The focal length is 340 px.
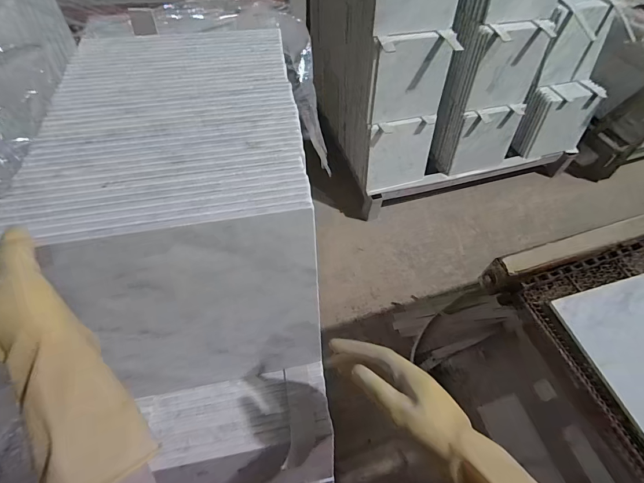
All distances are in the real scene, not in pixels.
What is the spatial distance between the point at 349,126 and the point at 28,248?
1.404 m

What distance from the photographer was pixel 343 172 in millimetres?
1808

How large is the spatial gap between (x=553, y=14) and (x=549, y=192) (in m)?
0.817

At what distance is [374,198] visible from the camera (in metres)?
1.563

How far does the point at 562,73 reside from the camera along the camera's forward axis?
1.573 meters

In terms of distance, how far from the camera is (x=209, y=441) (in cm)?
48.4

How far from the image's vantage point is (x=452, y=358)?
1305 mm

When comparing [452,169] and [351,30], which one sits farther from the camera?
[452,169]

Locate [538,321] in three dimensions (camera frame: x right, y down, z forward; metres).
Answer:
(0.427, 0.157, 0.674)

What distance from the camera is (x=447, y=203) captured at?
1655 millimetres

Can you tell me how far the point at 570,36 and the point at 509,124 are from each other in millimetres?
404

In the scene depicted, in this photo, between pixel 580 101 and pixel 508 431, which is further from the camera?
pixel 580 101

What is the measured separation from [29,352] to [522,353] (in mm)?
1459

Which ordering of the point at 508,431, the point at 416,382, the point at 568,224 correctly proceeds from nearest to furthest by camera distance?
the point at 416,382, the point at 508,431, the point at 568,224

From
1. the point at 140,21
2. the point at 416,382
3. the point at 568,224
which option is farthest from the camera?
the point at 568,224

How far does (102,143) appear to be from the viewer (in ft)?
1.262

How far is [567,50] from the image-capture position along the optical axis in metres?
1.500

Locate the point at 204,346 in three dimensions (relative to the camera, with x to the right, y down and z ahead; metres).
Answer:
(-0.153, 0.137, 0.447)

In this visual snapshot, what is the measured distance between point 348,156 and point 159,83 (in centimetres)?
126.2

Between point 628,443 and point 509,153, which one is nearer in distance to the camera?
point 628,443

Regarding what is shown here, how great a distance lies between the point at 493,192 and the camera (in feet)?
5.682

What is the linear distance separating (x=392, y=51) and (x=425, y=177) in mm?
638

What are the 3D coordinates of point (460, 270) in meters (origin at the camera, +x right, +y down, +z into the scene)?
(0.623, 0.129, 1.540)
